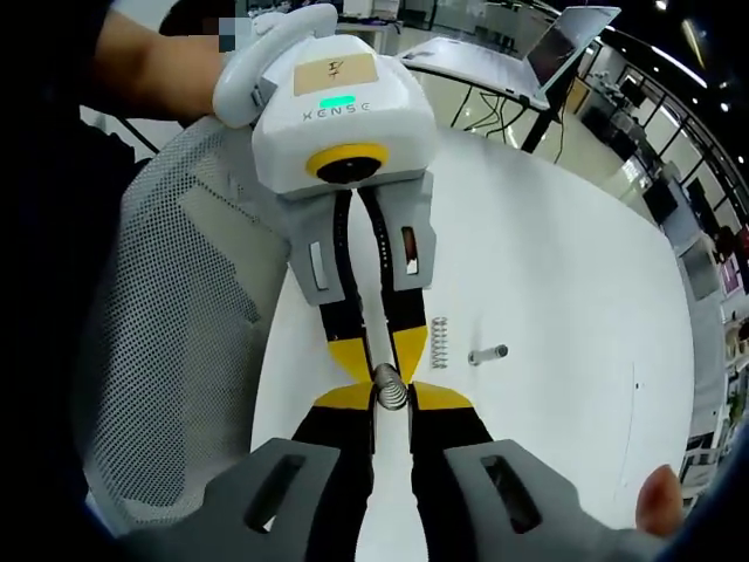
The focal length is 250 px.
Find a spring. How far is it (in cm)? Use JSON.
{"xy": [438, 322], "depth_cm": 25.2}
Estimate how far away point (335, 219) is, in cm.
12.3
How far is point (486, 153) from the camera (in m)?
0.402
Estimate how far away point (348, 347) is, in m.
0.136
